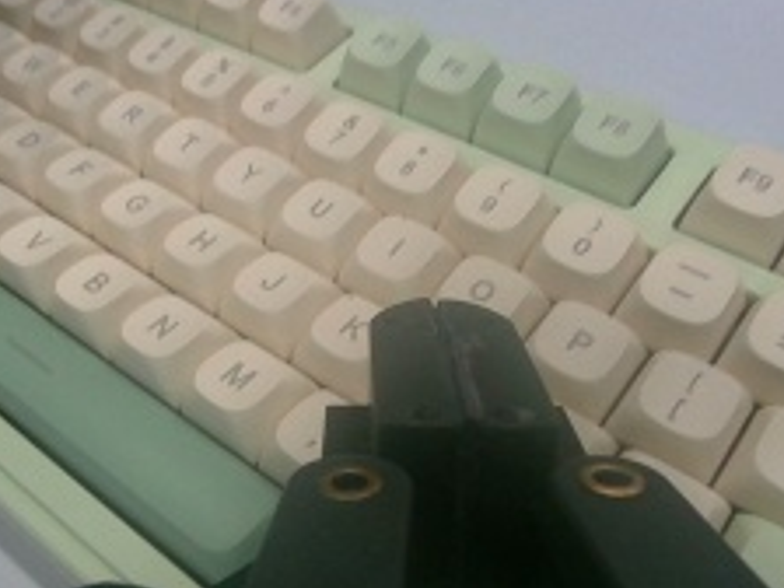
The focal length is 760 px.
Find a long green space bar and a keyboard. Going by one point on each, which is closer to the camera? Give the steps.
Long green space bar: at (183, 488), depth ≈ 11.5 cm
Keyboard: at (85, 201), depth ≈ 15.5 cm
Comparison: 11.5 < 15.5
Answer: long green space bar
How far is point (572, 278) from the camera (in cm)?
13.1
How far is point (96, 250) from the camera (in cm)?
14.8
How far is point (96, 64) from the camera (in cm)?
18.5
